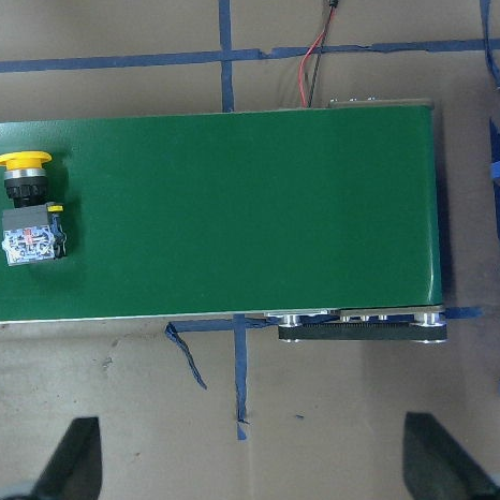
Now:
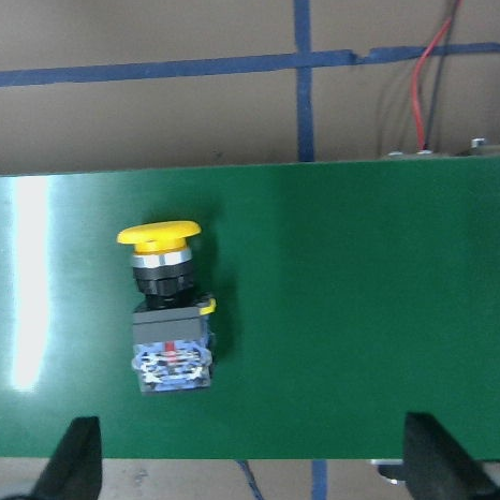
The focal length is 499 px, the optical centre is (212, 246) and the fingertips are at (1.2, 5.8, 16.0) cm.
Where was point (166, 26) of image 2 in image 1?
[129, 31]
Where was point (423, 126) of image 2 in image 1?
[306, 99]
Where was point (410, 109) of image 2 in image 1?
[298, 88]
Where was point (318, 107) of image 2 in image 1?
[236, 87]
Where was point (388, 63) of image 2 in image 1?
[285, 58]
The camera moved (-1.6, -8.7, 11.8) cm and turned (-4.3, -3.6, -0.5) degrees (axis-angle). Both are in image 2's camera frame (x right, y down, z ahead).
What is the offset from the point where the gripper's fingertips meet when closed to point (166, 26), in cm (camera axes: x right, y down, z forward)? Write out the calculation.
In image 1: (129, 31)
Lens distortion: small
Without the rotation = (129, 31) rotated by (4.3, 3.6, 0.5) degrees = (161, -14)
Disparity in y = -14 - 26 = -40 px
Pixels from centre = -14 - 246 = -260 px
Depth = (focal length * move down - pixels from centre * move ahead) / disparity = (499 * (-8.7) - (-260) * 11.8) / (-40) = (-4341.3 - (-3068)) / (-40) = -1273.3 / (-40) = 31.8 cm
Right of the camera = (x - centre x) * depth / focal length = (166 - 212) * 31.8 / 499 = -2.9 cm
Down from the camera = (y - centre y) * depth / focal length = (26 - 246) * 31.8 / 499 = -14.0 cm
From the fingertips = (right, down, depth) - fingertips = (-2.9, -14.0, 31.8) - (1.2, 5.8, 16.0) = (-4.1, -19.8, 15.8) cm
Between the fingers? no
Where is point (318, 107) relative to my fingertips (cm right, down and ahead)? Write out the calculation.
In image 1: (236, 87)
Lens distortion: small
Without the rotation = (236, 87) rotated by (4.3, 3.6, 0.5) degrees = (270, 44)
Disparity in y = 44 - 107 = -63 px
Pixels from centre = 44 - 246 = -202 px
Depth = (focal length * move down - pixels from centre * move ahead) / disparity = (499 * (-8.7) - (-202) * 11.8) / (-63) = (-4341.3 - (-2383.6)) / (-63) = -1957.7 / (-63) = 31.1 cm
Right of the camera = (x - centre x) * depth / focal length = (318 - 212) * 31.1 / 499 = 6.6 cm
Down from the camera = (y - centre y) * depth / focal length = (107 - 246) * 31.1 / 499 = -8.7 cm
From the fingertips = (right, down, depth) - fingertips = (6.6, -8.7, 31.1) - (1.2, 5.8, 16.0) = (5.4, -14.5, 15.1) cm
Between the fingers? no
